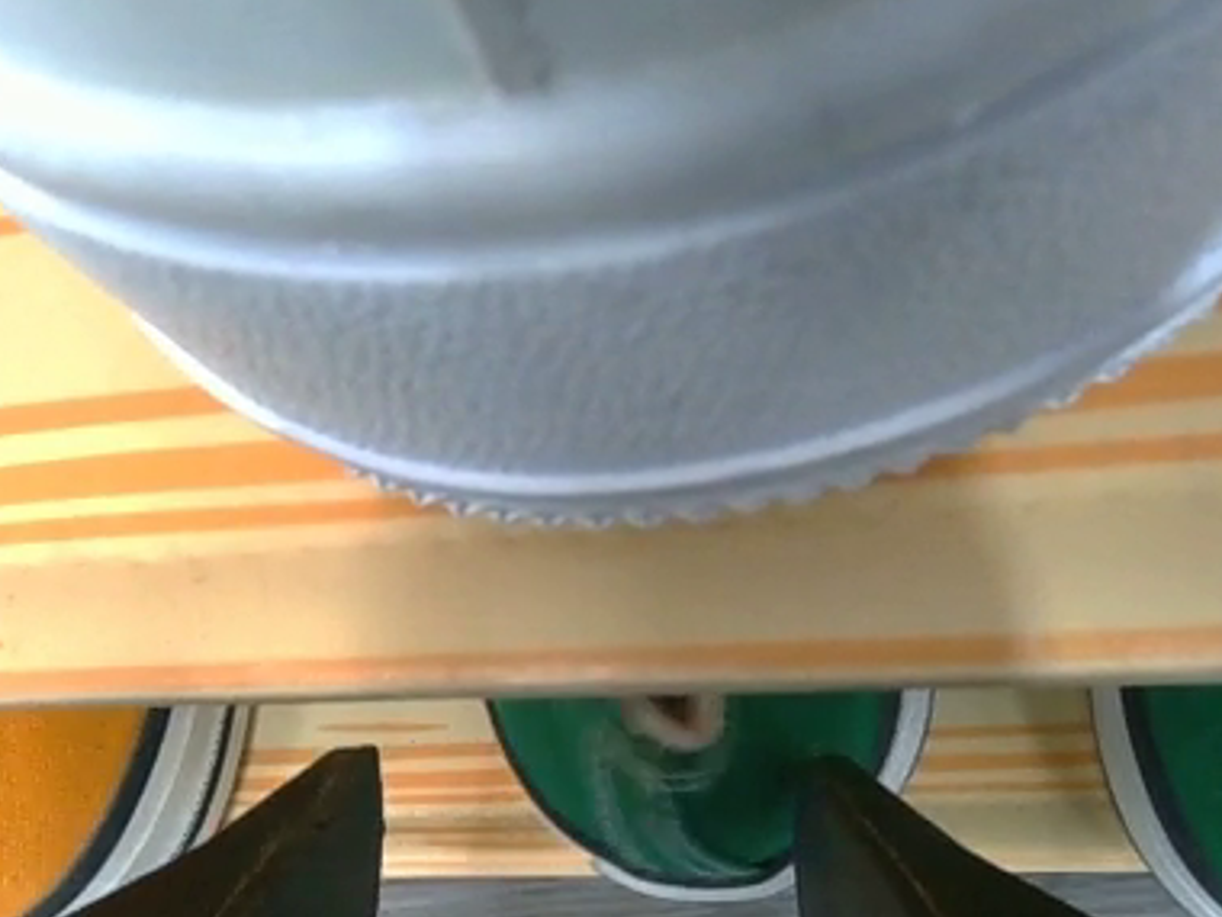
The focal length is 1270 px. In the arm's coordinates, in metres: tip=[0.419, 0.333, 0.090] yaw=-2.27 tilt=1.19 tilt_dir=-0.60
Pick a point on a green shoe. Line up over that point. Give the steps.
Green shoe: pixel (699, 777)
Going straight down, the gripper lands at: (585, 780)
Error right in the picture ≈ 0.014 m
Error up in the picture ≈ -0.001 m
Picture right, in the arm's axes = (cos(yaw), sin(yaw)) = (cos(-2.27), sin(-2.27)) = (-0.644, -0.765)
Picture up, in the arm's axes = (-sin(yaw), cos(yaw)) = (0.765, -0.644)
Move = error right × picture right + error up × picture up = 0.014 × (-0.644, -0.765) + (-0.001) × (0.765, -0.644) = (-0.010, -0.010) m
New position = tip + move = (0.419, 0.333) + (-0.010, -0.010) = (0.409, 0.323) m
Length of the move = √((-0.010)² + (-0.010)²) = 0.014 m
Lined up before moving (within 0.02 m)? 0.014 < 0.02, so yes
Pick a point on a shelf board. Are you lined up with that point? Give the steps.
Shelf board: pixel (557, 567)
Going straight down, the gripper lands at: (585, 780)
Error right in the picture ≈ 0.019 m (measured parallel to the ground, though from here the point appears left of the landing spot)
Error up in the picture ≈ -0.005 m (measured parallel to the ground, though from here the point appears above the landing spot)
Picture right, in the arm's axes = (cos(yaw), sin(yaw)) = (cos(-2.27), sin(-2.27)) = (-0.644, -0.765)
Picture up, in the arm's axes = (-sin(yaw), cos(yaw)) = (0.765, -0.644)
Move = error right × picture right + error up × picture up = 0.019 × (-0.644, -0.765) + (-0.005) × (0.765, -0.644) = (-0.016, -0.011) m
New position = tip + move = (0.419, 0.333) + (-0.016, -0.011) = (0.403, 0.322) m
Length of the move = √((-0.016)² + (-0.011)²) = 0.019 m
Lined up (within 0.02 m)? 0.019 < 0.02, so yes
